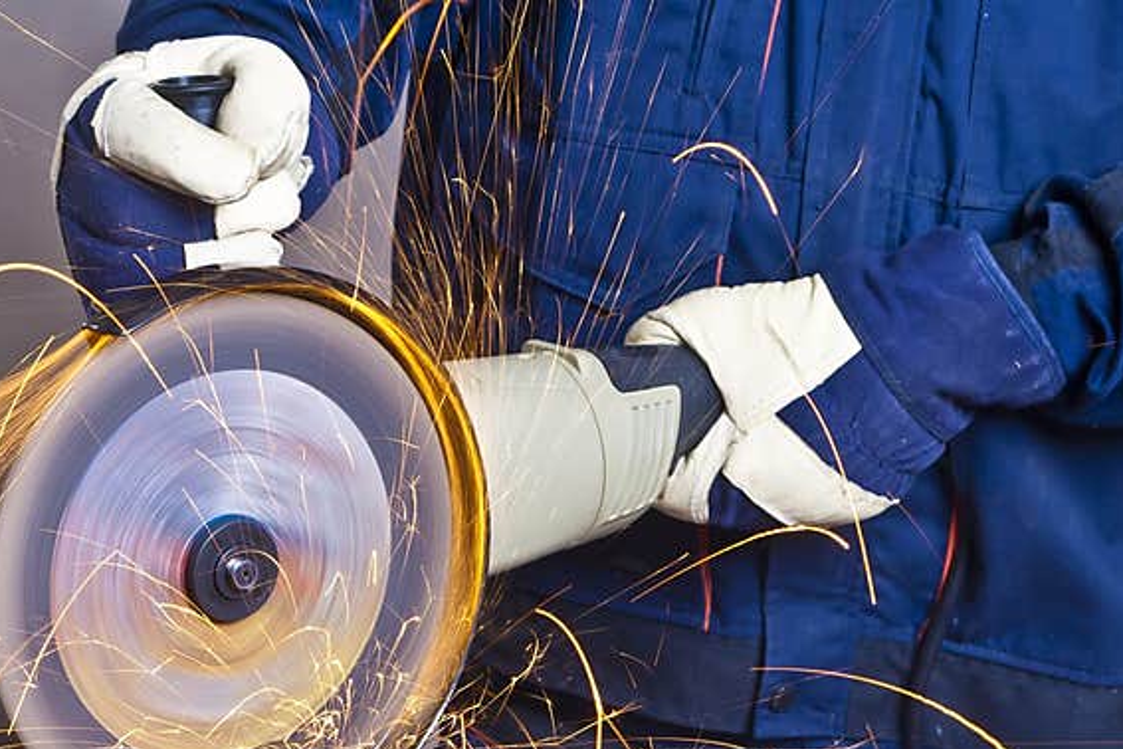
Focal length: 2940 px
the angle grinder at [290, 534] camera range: 1298mm
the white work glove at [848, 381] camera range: 1375mm
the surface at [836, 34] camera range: 1433mm
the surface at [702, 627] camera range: 1503mm
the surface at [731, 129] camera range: 1455mm
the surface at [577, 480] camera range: 1313mm
